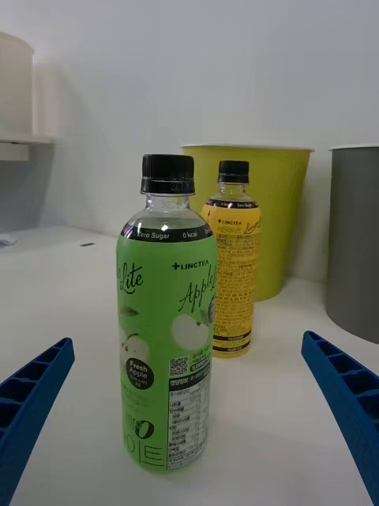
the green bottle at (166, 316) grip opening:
0.06 m.
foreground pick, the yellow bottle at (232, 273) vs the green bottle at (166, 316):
The green bottle.
